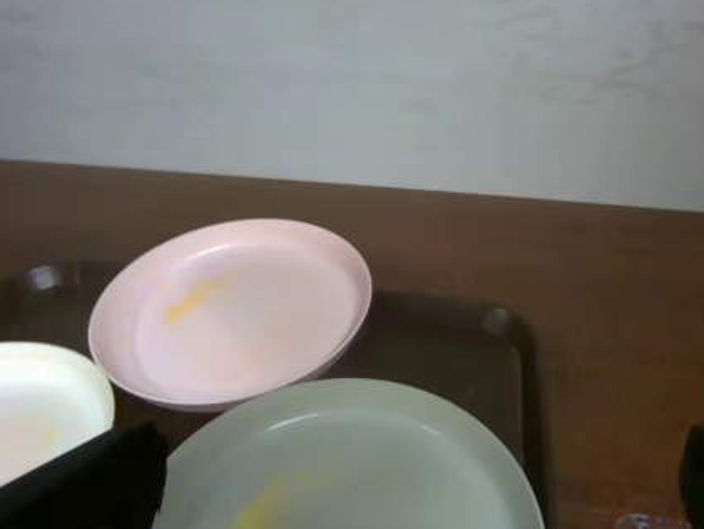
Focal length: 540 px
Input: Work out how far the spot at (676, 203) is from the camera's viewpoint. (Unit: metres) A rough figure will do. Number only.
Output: 0.57
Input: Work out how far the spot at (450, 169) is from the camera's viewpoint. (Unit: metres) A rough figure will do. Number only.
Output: 0.61
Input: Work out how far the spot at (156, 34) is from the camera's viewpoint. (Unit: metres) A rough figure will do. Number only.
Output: 0.60
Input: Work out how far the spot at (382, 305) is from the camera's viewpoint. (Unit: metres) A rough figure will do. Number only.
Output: 0.42
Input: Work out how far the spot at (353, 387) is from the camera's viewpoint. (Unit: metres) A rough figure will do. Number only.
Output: 0.32
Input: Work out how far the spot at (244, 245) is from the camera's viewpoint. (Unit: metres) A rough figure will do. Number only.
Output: 0.46
